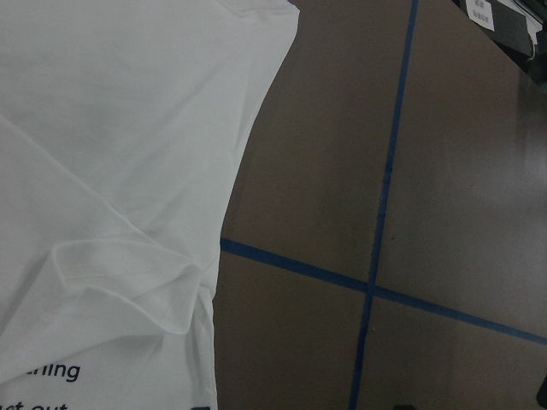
[INFO] the spot at (40, 277) depth: 22.7cm.
[INFO] camera depth of the spot at (420, 73): 47.3cm.
[INFO] true distance the spot at (503, 74) to the spot at (40, 277): 64.6cm.
